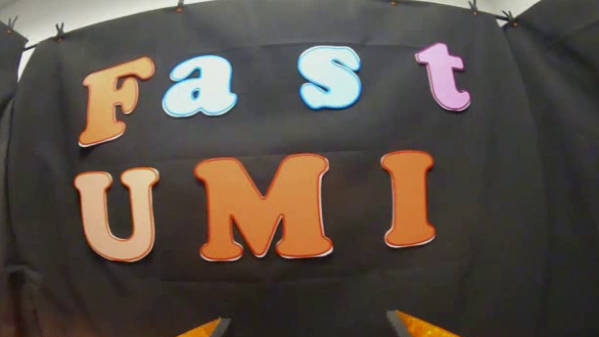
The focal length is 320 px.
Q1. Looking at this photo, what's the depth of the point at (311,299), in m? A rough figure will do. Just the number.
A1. 0.84

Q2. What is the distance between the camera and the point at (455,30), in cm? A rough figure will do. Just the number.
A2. 107

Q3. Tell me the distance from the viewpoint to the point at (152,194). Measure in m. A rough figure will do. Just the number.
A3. 0.87

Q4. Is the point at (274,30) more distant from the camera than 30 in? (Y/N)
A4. Y.

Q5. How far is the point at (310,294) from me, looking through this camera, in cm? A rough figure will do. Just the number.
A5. 84

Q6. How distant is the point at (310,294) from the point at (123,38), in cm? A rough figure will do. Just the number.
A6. 123

